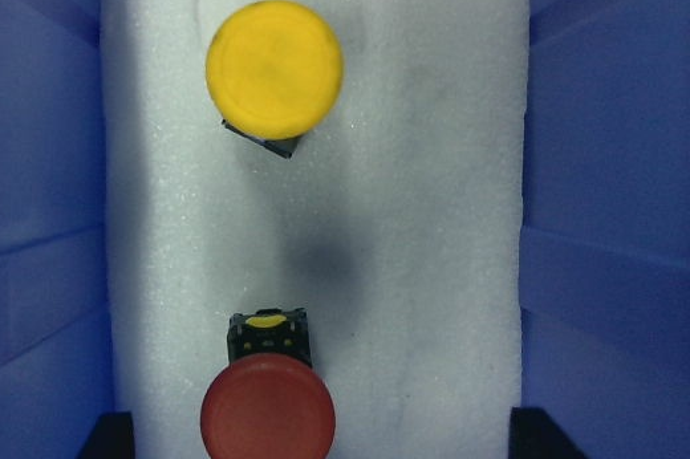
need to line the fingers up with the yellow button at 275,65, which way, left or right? Left
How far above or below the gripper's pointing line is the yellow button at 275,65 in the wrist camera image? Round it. Up: 0.09 metres
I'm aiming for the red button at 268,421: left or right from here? Left
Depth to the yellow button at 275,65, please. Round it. 0.17 metres
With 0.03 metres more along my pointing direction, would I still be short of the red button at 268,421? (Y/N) N
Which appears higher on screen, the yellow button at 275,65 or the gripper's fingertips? The yellow button at 275,65
